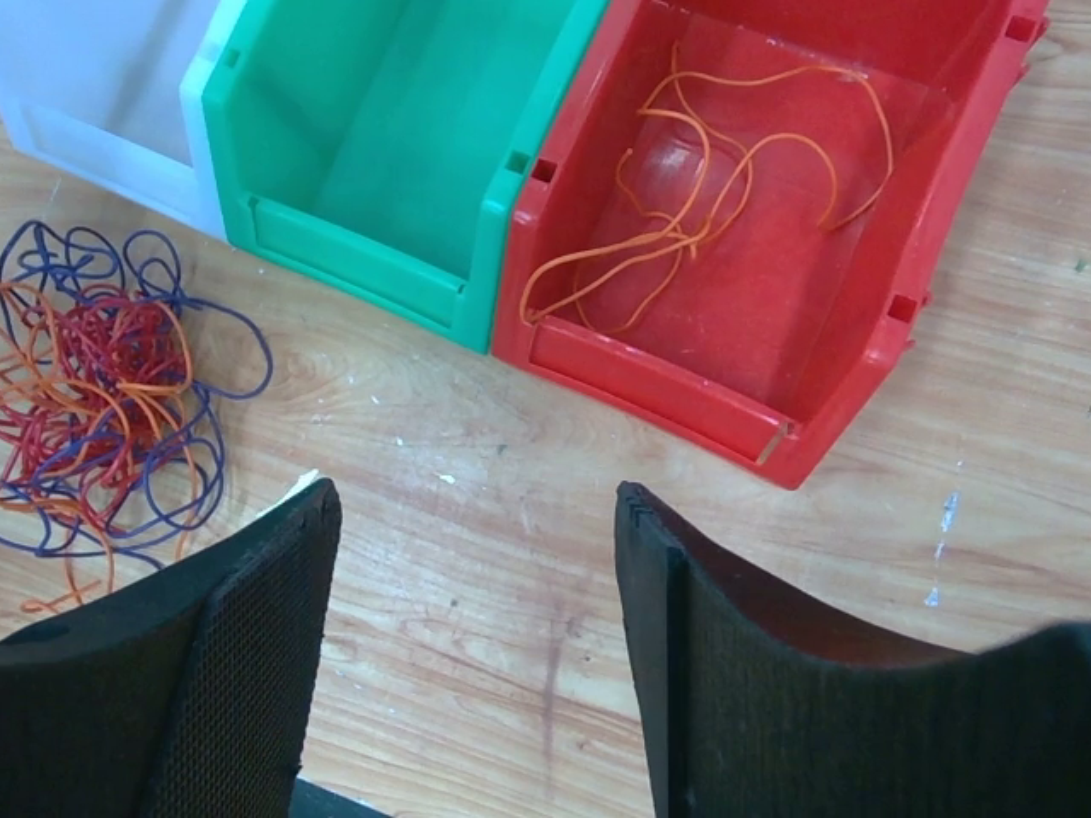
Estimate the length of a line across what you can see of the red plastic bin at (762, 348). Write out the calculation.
Real size ≈ 11.9 cm
Opposite edges: (572, 89), (938, 255)
Size in pixels = √((938 − 572)² + (255 − 89)²) = 402 px
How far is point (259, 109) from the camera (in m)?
0.269
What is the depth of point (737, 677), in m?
0.071
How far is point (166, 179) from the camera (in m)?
0.298
